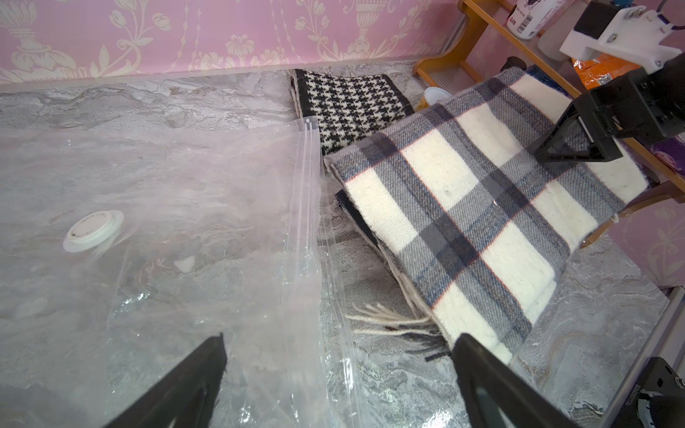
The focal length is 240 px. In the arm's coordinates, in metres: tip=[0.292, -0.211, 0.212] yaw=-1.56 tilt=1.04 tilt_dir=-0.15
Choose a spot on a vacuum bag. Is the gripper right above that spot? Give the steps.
Vacuum bag: pixel (185, 184)
Going straight down, the gripper lands at: (293, 360)
Gap right in the picture ~ -0.164 m
Gap up in the picture ~ 0.192 m
Picture right, in the arm's axes = (cos(yaw), sin(yaw)) = (cos(-1.56), sin(-1.56)) = (0.011, -1.000)
Picture up, in the arm's axes = (-sin(yaw), cos(yaw)) = (1.000, 0.011)
Move = gap right * picture right + gap up * picture up = -0.164 * (0.011, -1.000) + 0.192 * (1.000, 0.011) = (0.190, 0.166) m
Target = tip + move = (0.292, -0.211) + (0.190, 0.166) = (0.482, -0.045) m
Length of the move = sqrt(0.190**2 + 0.166**2) = 0.252 m
Lined up (within 0.02 m)? 0.252 >= 0.02, so no
